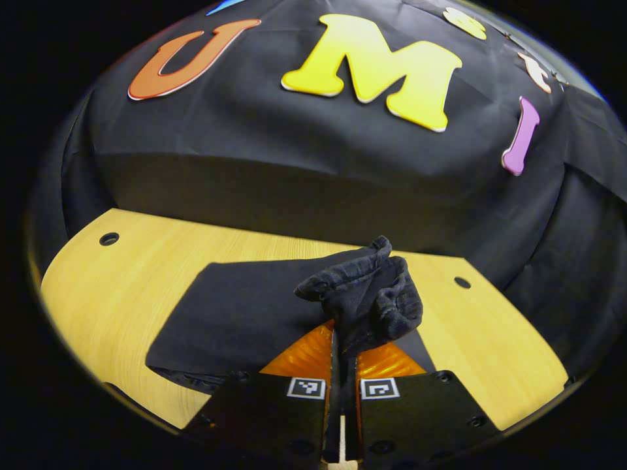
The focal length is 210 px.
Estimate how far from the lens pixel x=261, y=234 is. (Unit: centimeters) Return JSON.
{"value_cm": 45.0}
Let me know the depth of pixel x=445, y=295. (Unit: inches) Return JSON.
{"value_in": 14.6}
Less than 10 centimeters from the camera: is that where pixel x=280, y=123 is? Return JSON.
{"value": false}
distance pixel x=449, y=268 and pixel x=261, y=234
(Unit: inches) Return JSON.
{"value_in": 19.8}
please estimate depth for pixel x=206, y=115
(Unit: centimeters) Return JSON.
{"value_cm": 26.5}
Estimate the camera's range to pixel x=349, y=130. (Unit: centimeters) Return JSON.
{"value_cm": 31.5}
